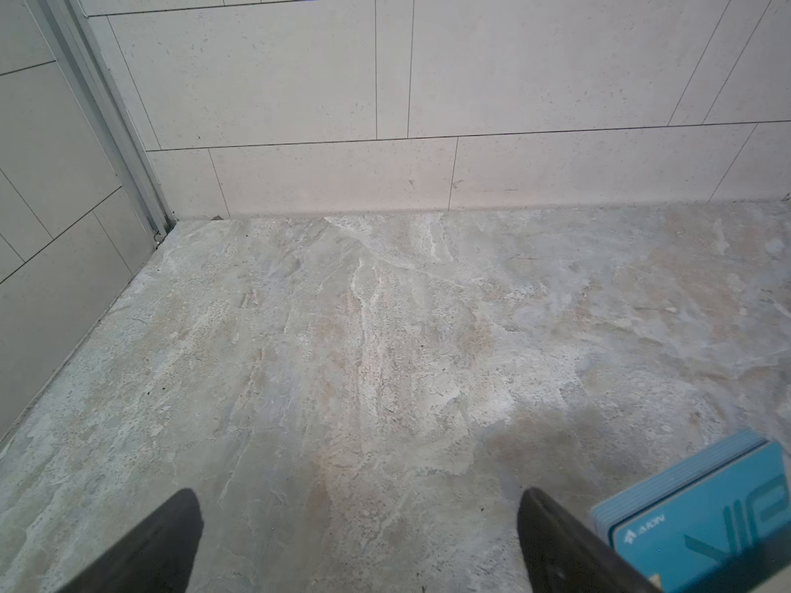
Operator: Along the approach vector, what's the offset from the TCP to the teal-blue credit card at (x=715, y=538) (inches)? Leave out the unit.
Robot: 0.5
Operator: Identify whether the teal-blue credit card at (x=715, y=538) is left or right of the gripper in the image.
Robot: right
